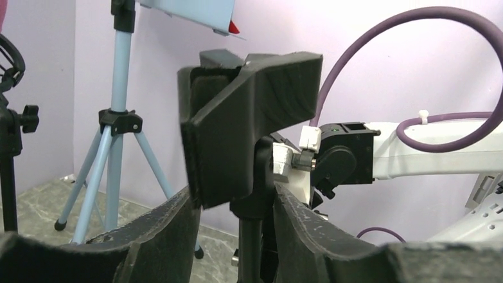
**Determine the axial distance between the fingertips and the tripod leg at (85, 213).
A) 135 millimetres
B) 379 millimetres
C) 226 millimetres
D) 81 millimetres**
D)

**With respect to the gripper, is the black round-base mic stand at (6, 121) located on the left or on the right?
A) right
B) left**
B)

**How far sideways must you move the gripper to be aligned with the tripod leg at (85, 213)?
A) 201 millimetres left
B) 201 millimetres right**
A)

**Say the depth of the black round-base mic stand at (6, 121).
A) 236 millimetres
B) 163 millimetres**
A)

